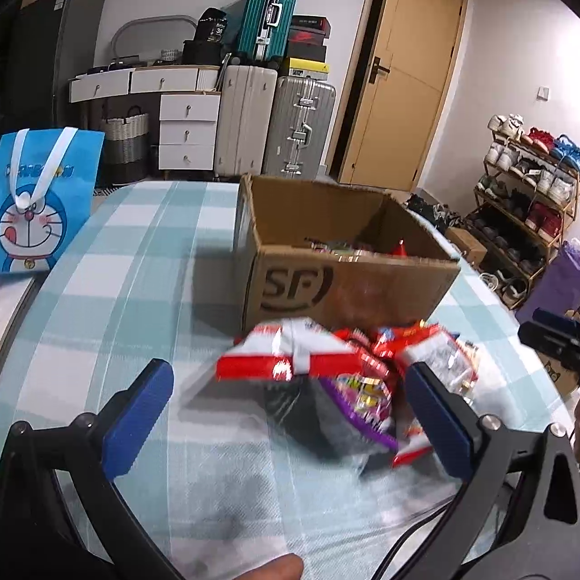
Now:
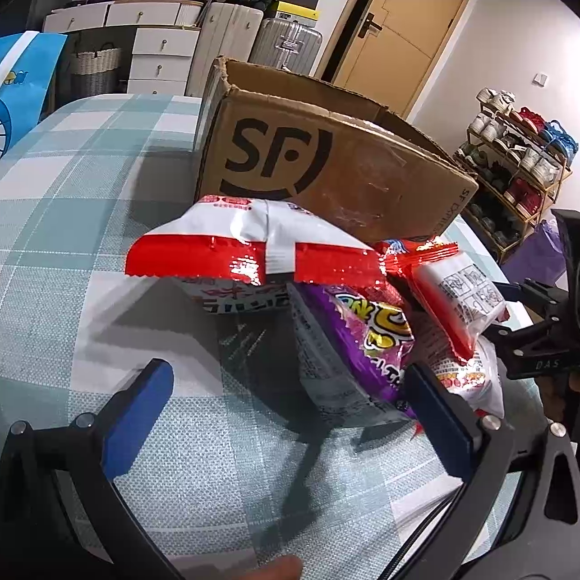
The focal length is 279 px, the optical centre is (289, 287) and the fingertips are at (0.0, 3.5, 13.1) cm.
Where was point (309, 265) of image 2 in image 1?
[318, 367]
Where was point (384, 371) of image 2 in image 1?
[367, 420]
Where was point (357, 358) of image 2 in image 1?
[349, 414]
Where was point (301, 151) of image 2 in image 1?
[313, 280]
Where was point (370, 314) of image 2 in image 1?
[360, 387]
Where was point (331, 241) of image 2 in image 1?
[332, 350]
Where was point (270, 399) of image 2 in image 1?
[300, 440]
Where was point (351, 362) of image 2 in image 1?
[347, 416]
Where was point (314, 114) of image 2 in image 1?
[317, 259]
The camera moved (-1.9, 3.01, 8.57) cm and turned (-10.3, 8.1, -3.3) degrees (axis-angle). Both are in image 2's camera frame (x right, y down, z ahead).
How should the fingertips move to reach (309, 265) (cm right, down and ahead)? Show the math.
Match in image 1: (318, 367)
Lens distortion: small
With the camera's turn undone = (318, 367) rotated by (10.3, -8.1, 3.3) degrees = (275, 315)
Shift in y = 315 - 265 = 50 px
Pixels from centre = 315 - 287 = 28 px
Depth = (focal length * move down - pixels from centre * move ahead) / shift = (279 * 3.01 - 28 * 8.57) / 50 = (839.79 - 239.96) / 50 = 599.83 / 50 = 12.0 cm
Right of the camera = (x - centre x) * depth / focal length = (309 - 289) * 12.0 / 279 = 0.9 cm
Down from the camera = (y - centre y) * depth / focal length = (265 - 287) * 12.0 / 279 = -0.9 cm
From the fingertips = (right, down, depth) - fingertips = (0.9, -0.9, 12.0) - (0.0, 3.5, 13.1) = (0.9, -4.4, -1.1) cm
Would closing now pinch that exact spot? no
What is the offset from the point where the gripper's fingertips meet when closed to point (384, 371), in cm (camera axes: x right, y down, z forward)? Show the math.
Match in image 1: (367, 420)
Lens distortion: significant, but it mostly cancels in the depth
With the camera's turn undone = (367, 420) rotated by (10.3, -8.1, 3.3) degrees = (317, 363)
Shift in x = 317 - 384 = -67 px
Pixels from centre = 317 - 289 = 28 px
Depth = (focal length * move right - pixels from centre * move ahead) / shift = (279 * (-1.9) - 28 * 8.57) / (-67) = (-530.1 - 239.96) / (-67) = -770.06 / (-67) = 11.5 cm
Right of the camera ≈ 4.3 cm
Down from the camera ≈ 3.8 cm
From the fingertips = (right, down, depth) - fingertips = (4.3, 3.8, 11.5) - (0.0, 3.5, 13.1) = (4.3, 0.3, -1.6) cm
Would closing now pinch that exact spot? maybe
